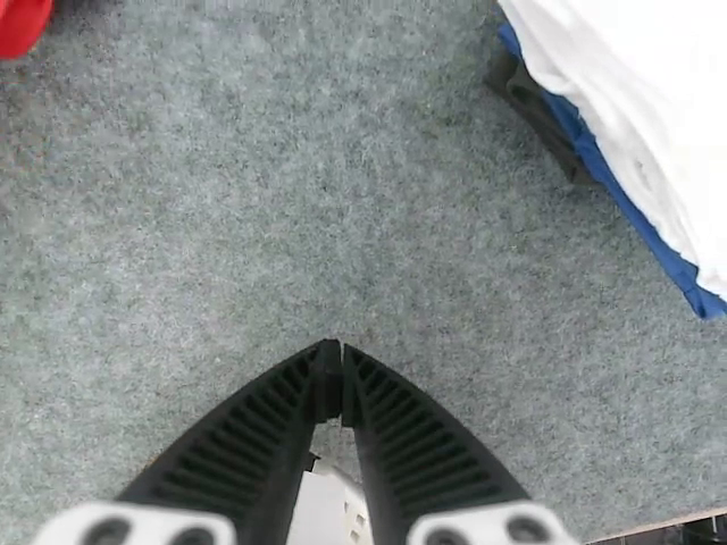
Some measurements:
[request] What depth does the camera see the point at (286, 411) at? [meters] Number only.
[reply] 0.107
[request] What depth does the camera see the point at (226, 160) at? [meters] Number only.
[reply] 0.207
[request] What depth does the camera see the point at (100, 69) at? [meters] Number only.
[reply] 0.197
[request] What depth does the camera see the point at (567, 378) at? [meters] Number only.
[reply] 0.236
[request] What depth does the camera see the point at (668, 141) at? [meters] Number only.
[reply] 0.151
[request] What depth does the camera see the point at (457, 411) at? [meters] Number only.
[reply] 0.237
